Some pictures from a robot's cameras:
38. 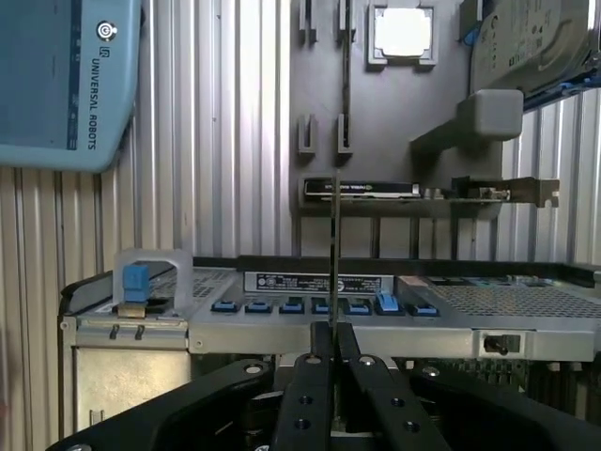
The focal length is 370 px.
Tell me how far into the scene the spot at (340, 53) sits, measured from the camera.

35.2 cm

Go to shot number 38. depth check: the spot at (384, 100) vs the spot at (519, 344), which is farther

the spot at (384, 100)

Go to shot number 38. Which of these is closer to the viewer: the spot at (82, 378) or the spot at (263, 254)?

the spot at (82, 378)

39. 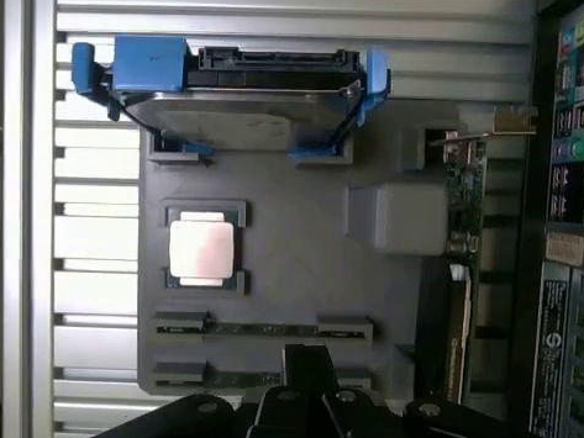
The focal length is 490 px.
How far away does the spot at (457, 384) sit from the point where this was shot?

26.5 cm

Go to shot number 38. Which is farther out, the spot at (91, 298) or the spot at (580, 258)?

the spot at (580, 258)

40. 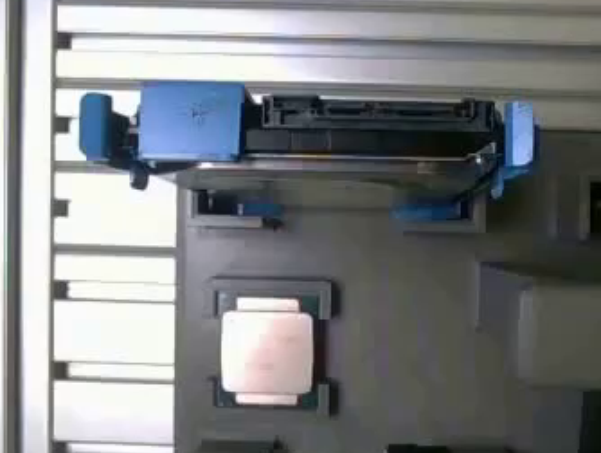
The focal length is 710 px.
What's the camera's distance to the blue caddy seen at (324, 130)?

18.6 cm

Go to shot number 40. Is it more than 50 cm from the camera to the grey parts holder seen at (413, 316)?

nope

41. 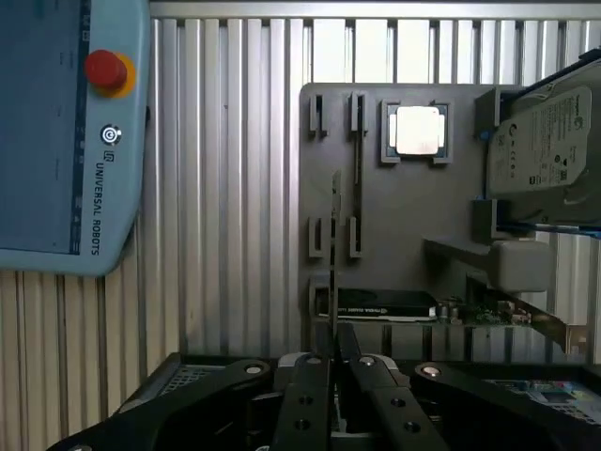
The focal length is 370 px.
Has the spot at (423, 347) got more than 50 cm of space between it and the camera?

nope

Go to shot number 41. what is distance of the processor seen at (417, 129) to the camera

32.7 cm

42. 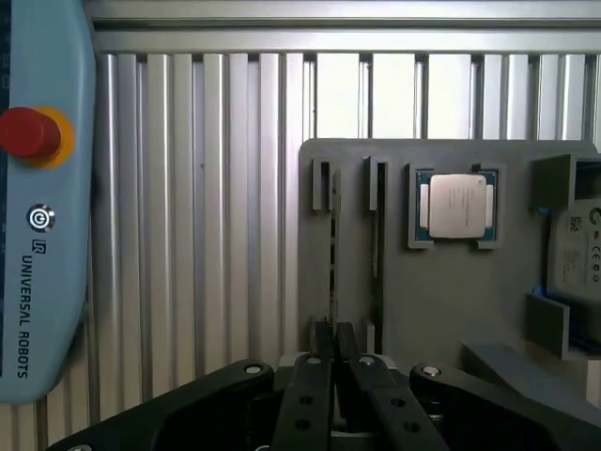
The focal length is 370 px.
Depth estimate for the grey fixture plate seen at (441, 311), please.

25.9 cm

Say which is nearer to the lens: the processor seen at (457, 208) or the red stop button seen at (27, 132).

the red stop button

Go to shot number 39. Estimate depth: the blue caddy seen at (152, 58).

17.6 cm

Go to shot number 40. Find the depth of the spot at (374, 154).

18.5 cm

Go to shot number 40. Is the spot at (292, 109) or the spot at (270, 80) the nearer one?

the spot at (292, 109)

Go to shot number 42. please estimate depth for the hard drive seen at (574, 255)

22.6 cm

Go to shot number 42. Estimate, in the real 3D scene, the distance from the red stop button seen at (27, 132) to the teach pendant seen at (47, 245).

6.8 cm

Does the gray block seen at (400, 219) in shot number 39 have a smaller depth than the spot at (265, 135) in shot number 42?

yep

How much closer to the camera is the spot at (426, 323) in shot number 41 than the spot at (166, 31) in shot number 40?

8.2 cm

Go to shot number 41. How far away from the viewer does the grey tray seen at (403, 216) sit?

34.4 cm

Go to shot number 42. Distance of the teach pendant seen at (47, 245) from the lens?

22.8 cm

